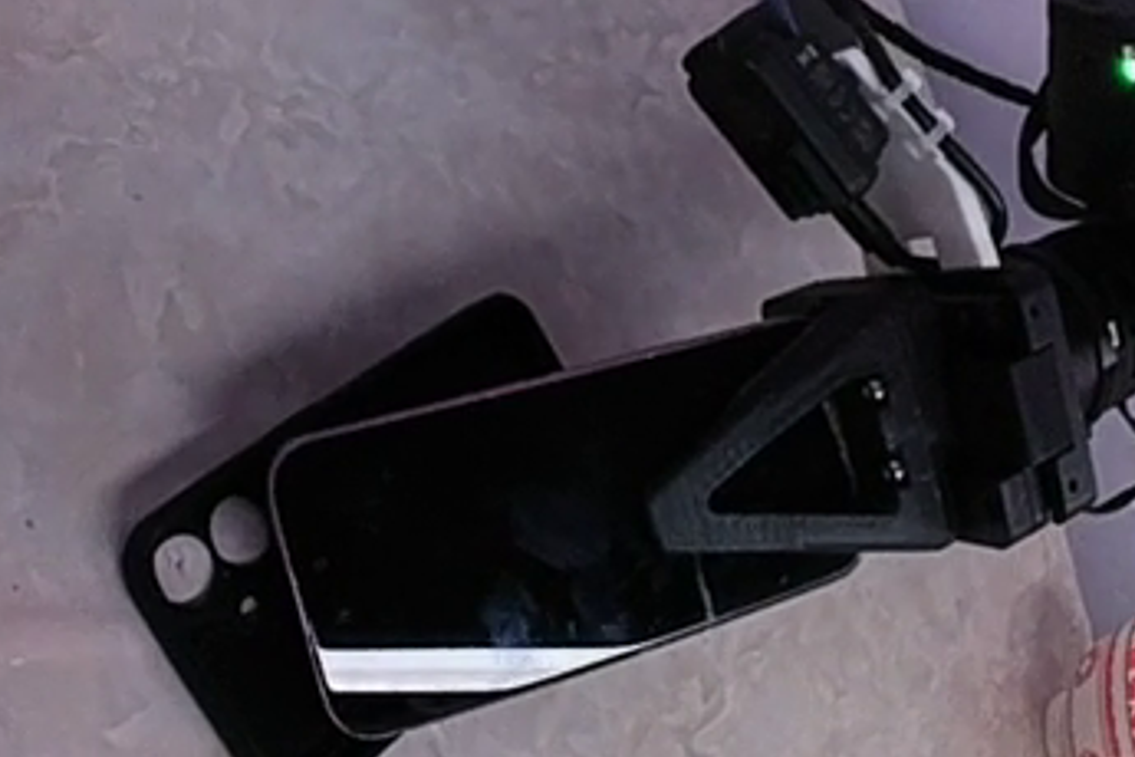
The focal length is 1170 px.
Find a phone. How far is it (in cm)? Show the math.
Pixel: (475, 557)
Opposite edges: (523, 383), (593, 668)
Size in the image = sqrt((593 - 523)^2 + (668 - 383)^2) = 293 px
Actual size ≈ 6.9 cm
Depth = focal length * actual size / size in the image = 1170 * 6.9 / 293 = 27.6 cm
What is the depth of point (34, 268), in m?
0.236
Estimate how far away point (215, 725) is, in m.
0.234
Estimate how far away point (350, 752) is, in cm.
25.2
